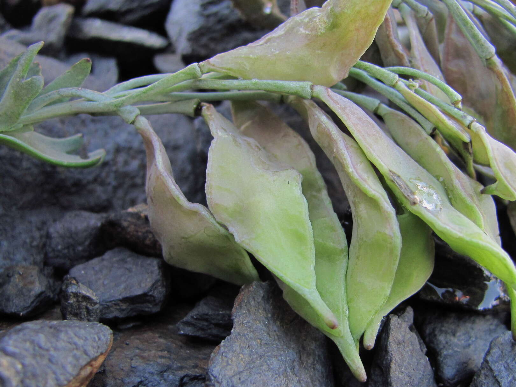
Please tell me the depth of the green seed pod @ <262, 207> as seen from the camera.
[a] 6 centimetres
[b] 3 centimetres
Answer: a
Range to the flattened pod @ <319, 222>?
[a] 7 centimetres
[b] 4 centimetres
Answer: a
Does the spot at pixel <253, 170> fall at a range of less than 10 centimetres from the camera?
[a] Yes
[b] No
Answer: a
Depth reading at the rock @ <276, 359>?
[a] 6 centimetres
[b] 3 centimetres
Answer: a
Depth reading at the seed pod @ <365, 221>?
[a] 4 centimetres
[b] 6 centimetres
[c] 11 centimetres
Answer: b
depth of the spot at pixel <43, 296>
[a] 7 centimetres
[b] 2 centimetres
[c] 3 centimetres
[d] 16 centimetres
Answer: a
